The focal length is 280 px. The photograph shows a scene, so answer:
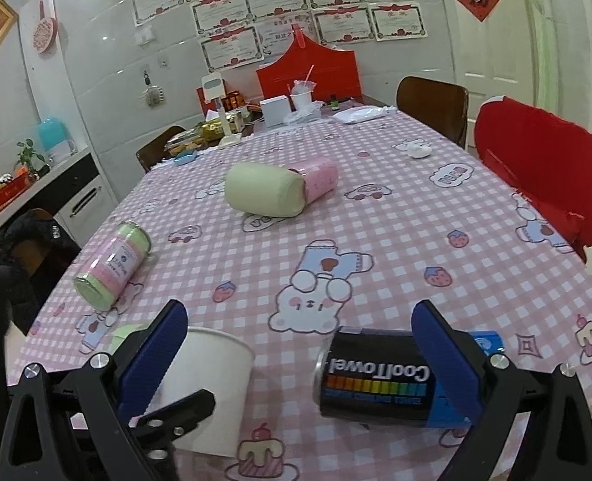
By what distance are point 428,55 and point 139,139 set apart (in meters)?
1.561

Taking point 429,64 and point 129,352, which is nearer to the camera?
point 129,352

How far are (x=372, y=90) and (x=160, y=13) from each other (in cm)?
111.7

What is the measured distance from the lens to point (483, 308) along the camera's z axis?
20.7cm

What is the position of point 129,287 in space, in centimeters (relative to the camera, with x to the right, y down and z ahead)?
(-23.8, 7.0, 35.0)

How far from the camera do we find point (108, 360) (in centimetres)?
6.6

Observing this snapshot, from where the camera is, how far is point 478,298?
217 mm

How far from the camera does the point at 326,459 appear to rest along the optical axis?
0.485 feet

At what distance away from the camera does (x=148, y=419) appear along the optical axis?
10.1 centimetres

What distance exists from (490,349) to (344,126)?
2.257 ft

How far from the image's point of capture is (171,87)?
1.127m

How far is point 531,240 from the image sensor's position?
9.55 inches

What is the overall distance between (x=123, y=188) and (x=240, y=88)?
2.978 feet

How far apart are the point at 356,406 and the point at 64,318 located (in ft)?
1.427

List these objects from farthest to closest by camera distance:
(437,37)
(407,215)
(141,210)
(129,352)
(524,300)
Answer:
(437,37) > (141,210) > (407,215) > (524,300) > (129,352)

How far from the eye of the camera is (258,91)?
1177 mm

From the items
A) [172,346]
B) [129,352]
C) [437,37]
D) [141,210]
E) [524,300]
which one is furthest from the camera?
[437,37]

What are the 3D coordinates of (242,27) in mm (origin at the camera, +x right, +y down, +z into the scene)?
(-247, -955, 988)

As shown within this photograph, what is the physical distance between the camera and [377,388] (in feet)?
0.431

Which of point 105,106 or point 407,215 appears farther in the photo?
point 105,106

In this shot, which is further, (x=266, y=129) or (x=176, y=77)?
(x=176, y=77)

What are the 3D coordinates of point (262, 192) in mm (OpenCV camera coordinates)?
(-44, -64, 367)

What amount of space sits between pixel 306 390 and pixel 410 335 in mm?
96
